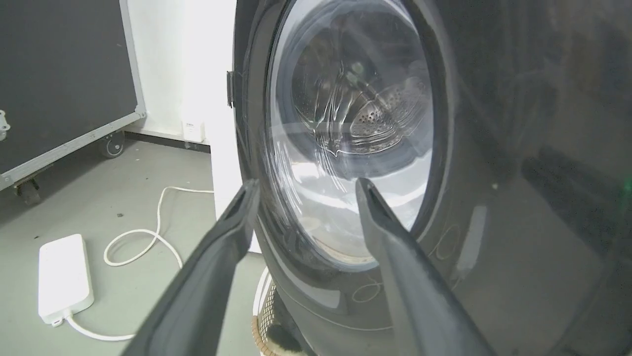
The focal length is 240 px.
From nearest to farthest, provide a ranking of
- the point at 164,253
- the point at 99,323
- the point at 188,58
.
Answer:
the point at 99,323 < the point at 164,253 < the point at 188,58

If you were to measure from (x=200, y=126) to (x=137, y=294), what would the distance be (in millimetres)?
742

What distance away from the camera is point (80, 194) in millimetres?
831

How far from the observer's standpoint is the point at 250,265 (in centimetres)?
66.2

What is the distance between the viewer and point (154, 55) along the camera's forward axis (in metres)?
0.97

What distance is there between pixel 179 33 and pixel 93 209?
0.71 meters

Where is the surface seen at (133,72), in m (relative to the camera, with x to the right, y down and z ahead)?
(-0.765, -0.425, 0.996)

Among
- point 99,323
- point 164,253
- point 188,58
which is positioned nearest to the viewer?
point 99,323

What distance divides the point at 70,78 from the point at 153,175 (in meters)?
0.42

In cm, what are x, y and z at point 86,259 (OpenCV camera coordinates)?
(-58.6, 22.3, 59.6)

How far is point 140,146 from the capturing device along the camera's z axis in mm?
1169

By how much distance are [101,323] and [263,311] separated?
36.7 cm

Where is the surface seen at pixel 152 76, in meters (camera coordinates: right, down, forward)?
(-0.699, -0.416, 1.023)

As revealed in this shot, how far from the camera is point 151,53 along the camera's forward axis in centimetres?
97.0

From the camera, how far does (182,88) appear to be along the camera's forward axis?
3.396ft

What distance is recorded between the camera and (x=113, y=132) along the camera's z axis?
1.01 m

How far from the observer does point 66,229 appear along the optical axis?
0.69 metres

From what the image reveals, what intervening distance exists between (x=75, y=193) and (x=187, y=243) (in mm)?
524

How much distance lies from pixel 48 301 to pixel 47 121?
550 mm

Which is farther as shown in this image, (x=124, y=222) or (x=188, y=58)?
(x=188, y=58)

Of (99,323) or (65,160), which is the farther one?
(65,160)

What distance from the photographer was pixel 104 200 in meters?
0.82

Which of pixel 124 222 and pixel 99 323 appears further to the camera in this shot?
pixel 124 222
